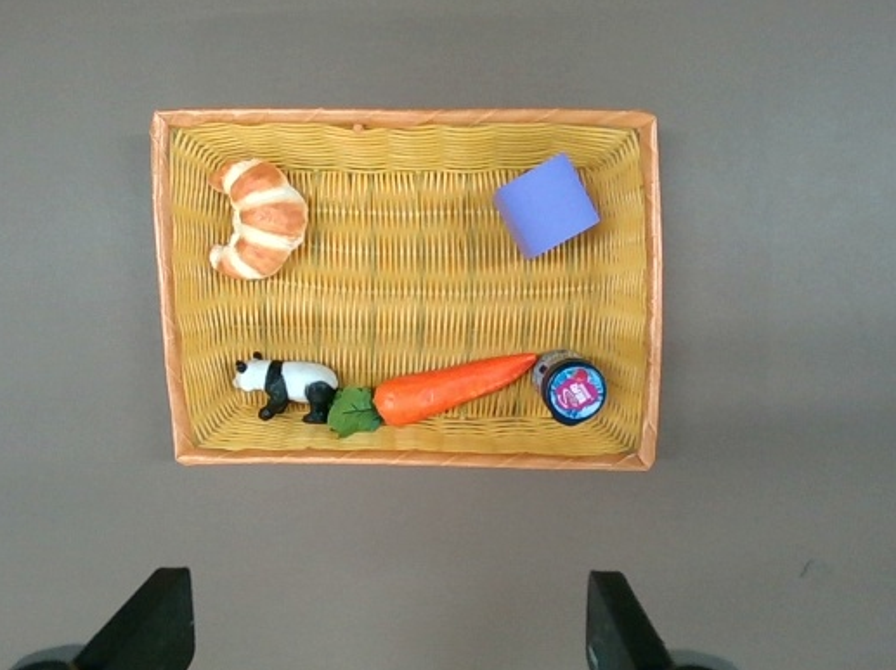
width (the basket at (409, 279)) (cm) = 27.8
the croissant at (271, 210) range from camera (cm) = 53.7
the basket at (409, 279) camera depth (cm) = 58.9
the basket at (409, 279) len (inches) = 15.7
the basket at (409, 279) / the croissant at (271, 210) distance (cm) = 13.1
